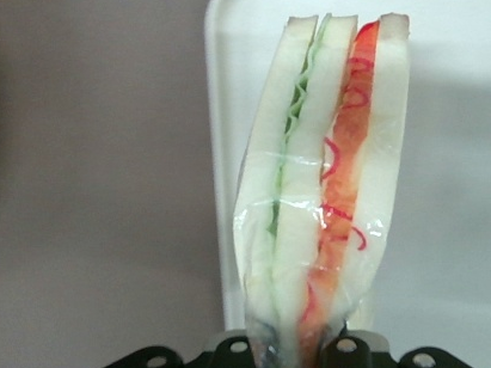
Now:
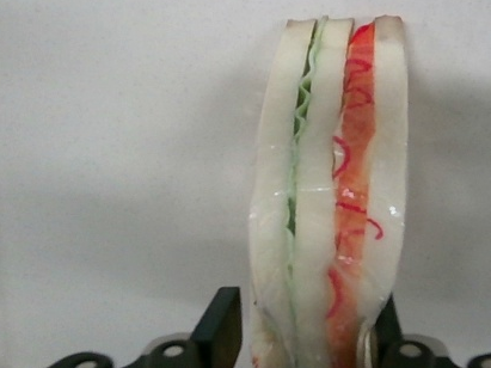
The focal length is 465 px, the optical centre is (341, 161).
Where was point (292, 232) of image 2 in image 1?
moved
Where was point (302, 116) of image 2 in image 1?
moved
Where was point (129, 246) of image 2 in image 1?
hidden
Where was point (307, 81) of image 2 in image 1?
moved
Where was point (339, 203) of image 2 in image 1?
moved
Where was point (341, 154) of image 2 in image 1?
moved
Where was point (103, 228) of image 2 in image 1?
hidden
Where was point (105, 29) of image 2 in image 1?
hidden
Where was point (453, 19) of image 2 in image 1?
out of view
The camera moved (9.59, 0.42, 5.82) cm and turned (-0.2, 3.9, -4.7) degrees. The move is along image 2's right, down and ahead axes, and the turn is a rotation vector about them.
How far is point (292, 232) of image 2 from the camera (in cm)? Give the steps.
Match in image 1: it moved, so can't triangulate
Depth ≈ 14.0 cm
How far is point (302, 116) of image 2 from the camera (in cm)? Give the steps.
Match in image 1: it moved, so can't triangulate
Depth ≈ 16.1 cm
